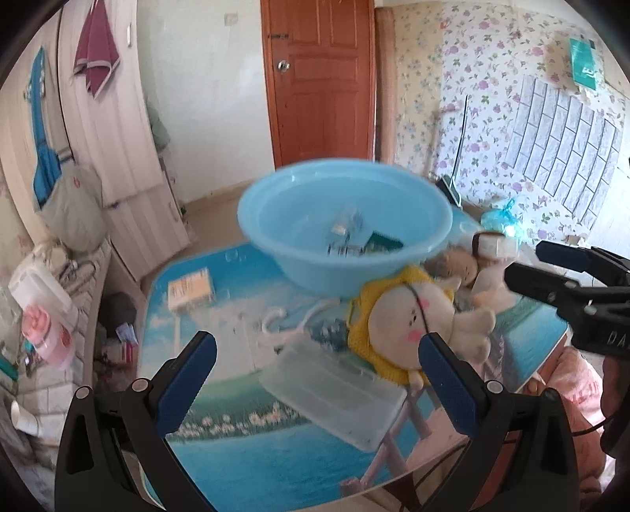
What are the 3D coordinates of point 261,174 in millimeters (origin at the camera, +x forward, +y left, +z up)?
(1638, 399, 642)

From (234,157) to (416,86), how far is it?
140.7 cm

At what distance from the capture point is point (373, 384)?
17.3 cm

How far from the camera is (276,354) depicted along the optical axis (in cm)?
23.0

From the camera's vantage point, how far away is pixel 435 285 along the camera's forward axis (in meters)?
0.204

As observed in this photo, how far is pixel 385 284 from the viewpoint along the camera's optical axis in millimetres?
224

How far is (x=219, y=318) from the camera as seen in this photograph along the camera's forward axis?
0.870ft

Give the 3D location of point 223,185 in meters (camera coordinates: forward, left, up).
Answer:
(1.547, 0.654, 0.545)

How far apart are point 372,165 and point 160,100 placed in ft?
4.677

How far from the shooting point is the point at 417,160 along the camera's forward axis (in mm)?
1640

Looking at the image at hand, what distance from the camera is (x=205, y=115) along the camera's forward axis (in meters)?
1.178

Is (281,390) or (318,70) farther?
(318,70)

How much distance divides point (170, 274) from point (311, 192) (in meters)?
0.258

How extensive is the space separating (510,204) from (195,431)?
62.75 inches

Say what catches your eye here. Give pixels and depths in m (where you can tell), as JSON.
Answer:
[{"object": "clear plastic box", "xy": [335, 394]}, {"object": "table", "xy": [244, 445], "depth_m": 0.159}, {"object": "white plush toy", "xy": [417, 319], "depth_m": 0.181}, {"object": "blue basin", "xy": [347, 221], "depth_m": 0.350}, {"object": "small card box", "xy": [189, 290], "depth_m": 0.271}, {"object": "dark green packet", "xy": [384, 246]}]

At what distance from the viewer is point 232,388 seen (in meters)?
0.202

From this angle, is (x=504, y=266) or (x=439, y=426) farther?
(x=504, y=266)

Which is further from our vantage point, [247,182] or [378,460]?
[247,182]
